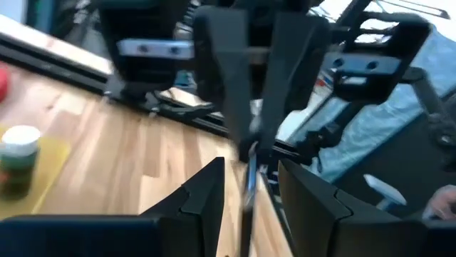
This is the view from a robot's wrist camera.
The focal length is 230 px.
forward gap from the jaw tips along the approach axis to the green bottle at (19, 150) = 128 millimeters.
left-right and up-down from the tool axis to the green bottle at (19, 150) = 238 millimeters to the left, 50 millimeters down.
